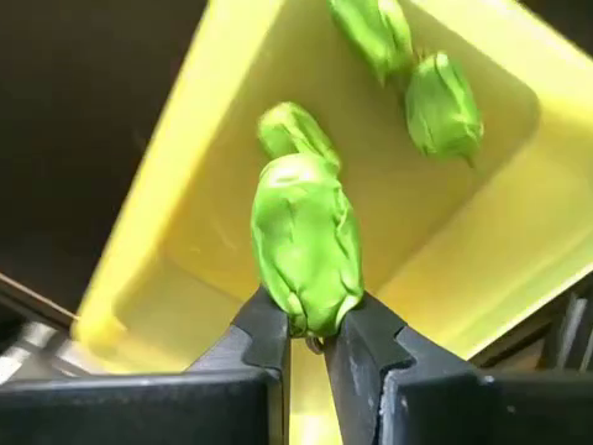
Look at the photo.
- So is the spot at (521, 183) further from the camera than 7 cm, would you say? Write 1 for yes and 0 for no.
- 1
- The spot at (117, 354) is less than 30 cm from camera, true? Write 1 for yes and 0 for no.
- 1
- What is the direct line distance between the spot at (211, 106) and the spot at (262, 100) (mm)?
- Approximately 22 mm.
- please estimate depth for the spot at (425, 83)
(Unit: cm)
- It's roughly 14 cm from the lens.
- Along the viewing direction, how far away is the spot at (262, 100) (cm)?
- Maybe 16 cm.
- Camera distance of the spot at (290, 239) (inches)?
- Around 3 in.
